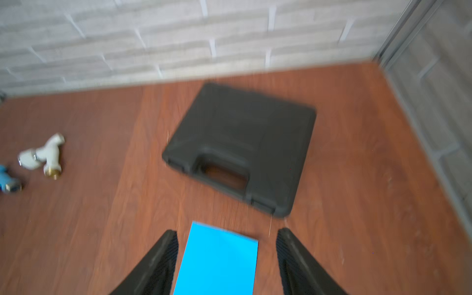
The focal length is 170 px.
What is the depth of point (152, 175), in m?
0.351
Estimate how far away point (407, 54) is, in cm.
35.8
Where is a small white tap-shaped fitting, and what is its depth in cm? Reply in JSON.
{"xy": [53, 170], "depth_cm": 37.1}
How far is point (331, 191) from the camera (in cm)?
29.5
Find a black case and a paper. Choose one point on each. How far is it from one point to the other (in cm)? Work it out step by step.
Black case: pixel (244, 131), depth ≈ 28.9 cm
Paper: pixel (220, 254), depth ≈ 27.2 cm
Gap across the image ≈ 19.5 cm
Depth gap = 28.9 - 27.2 = 1.7 cm
Straight-line distance = sqrt(gap across the image^2 + depth gap^2) = sqrt(19.5^2 + 1.7^2) = 19.6 cm
